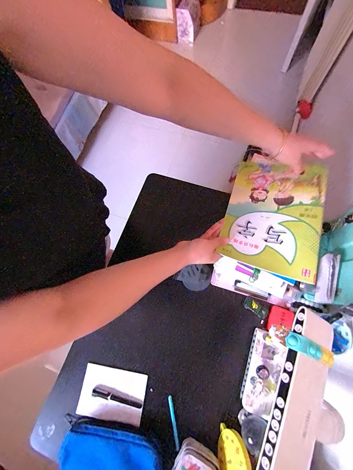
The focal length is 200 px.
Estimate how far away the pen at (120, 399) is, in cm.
49.5
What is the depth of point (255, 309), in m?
0.51
